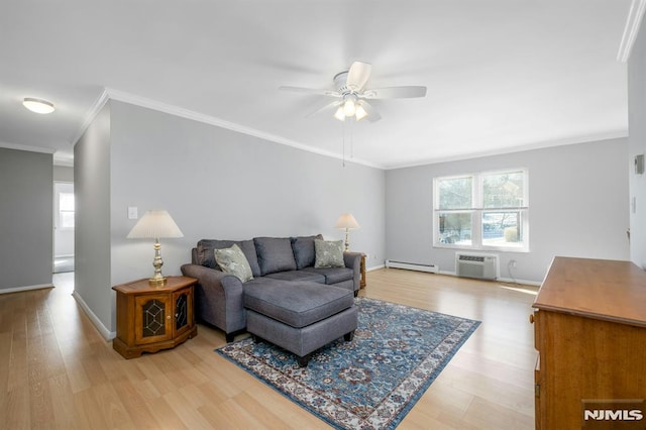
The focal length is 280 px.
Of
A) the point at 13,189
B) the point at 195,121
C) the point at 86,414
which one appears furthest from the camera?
the point at 13,189

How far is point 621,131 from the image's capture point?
162 inches

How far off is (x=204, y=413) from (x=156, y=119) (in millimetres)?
2888

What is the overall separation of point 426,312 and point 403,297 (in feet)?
2.32

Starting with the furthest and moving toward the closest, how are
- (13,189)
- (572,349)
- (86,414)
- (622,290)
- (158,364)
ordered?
(13,189) → (158,364) → (86,414) → (622,290) → (572,349)

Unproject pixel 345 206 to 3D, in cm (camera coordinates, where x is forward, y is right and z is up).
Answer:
(570, 47, 18)

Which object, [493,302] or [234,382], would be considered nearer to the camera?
[234,382]

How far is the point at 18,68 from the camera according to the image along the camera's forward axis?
234cm

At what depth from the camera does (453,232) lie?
19.2 ft

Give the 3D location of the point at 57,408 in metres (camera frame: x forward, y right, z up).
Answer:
(1.78, -1.72, -1.25)

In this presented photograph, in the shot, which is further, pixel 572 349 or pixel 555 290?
pixel 555 290

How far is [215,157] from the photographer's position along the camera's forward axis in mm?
3576

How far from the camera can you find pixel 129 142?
2865mm

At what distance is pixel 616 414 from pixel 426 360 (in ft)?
5.39

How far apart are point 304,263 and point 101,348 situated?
2.42m

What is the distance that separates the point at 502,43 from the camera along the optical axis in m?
2.04

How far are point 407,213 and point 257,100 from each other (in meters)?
4.56

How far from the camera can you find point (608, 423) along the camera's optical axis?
843 mm

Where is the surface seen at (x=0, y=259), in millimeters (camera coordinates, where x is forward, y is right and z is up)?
(4445, -5205, -725)

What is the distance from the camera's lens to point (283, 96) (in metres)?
2.90

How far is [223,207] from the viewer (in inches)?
144

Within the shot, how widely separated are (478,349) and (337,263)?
208 centimetres

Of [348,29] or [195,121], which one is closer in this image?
[348,29]
